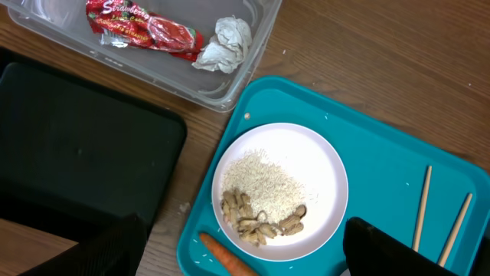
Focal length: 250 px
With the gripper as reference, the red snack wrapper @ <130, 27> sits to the left.
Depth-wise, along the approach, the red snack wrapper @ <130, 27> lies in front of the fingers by 10.4 inches.
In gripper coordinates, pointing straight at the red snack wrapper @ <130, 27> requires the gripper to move up.
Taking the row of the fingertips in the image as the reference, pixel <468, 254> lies below it.
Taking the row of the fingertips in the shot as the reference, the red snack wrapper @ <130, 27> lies above it.
